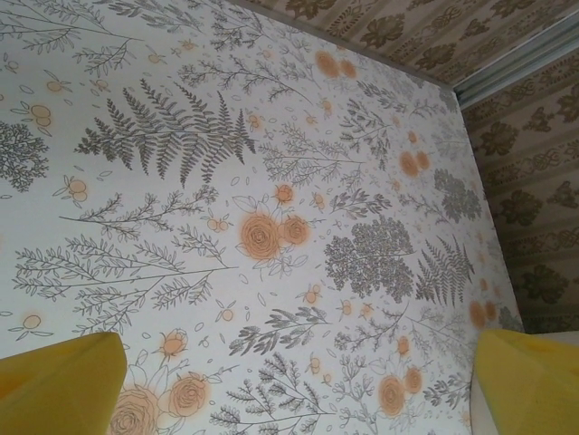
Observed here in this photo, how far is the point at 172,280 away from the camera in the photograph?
0.897 feet

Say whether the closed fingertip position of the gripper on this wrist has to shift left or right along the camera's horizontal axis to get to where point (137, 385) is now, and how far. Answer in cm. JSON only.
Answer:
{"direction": "left", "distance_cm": 10.9}

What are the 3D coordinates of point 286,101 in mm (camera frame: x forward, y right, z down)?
(401, -7, -133)

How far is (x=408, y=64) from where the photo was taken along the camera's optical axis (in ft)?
2.060

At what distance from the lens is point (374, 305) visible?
393 mm

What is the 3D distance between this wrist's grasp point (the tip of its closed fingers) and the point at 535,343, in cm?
5.6

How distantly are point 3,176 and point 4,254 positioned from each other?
0.052m

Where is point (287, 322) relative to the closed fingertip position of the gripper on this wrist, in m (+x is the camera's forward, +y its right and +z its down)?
(0.229, -0.007, 0.061)

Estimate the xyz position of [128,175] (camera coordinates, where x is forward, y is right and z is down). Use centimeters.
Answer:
(27.6, -13.0, -3.4)

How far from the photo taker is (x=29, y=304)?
0.219 meters

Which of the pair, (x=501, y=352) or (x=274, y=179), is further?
(x=274, y=179)

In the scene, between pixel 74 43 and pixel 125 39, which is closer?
pixel 74 43

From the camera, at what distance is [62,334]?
22.4cm

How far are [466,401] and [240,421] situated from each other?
1.038ft

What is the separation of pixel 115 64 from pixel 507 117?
2.231 feet

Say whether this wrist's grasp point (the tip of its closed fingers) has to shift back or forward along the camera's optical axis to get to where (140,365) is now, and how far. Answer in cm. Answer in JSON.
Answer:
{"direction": "forward", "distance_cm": 15.1}

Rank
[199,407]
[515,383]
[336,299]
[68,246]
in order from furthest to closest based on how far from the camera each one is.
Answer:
1. [336,299]
2. [199,407]
3. [68,246]
4. [515,383]

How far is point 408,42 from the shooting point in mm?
567

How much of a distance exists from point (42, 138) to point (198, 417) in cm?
23.1

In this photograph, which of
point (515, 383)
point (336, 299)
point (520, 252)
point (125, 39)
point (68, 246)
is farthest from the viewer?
point (520, 252)

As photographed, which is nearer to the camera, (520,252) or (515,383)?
(515,383)

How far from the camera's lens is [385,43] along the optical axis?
56.0cm

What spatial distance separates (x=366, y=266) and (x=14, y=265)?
1.045 ft

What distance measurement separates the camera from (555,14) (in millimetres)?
561

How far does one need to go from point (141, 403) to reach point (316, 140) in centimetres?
30.7

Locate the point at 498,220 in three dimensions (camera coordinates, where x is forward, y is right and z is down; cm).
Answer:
(68.5, 40.4, 0.5)

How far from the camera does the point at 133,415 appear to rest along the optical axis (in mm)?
234
